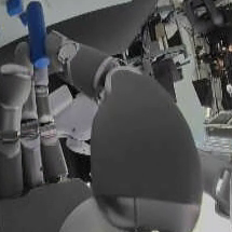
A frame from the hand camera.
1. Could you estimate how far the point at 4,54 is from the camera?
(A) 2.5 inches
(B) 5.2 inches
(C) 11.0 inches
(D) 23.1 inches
C
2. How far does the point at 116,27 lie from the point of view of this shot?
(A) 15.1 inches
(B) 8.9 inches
A
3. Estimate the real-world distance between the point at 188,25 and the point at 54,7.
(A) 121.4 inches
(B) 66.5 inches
A
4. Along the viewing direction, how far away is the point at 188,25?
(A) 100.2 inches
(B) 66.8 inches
A
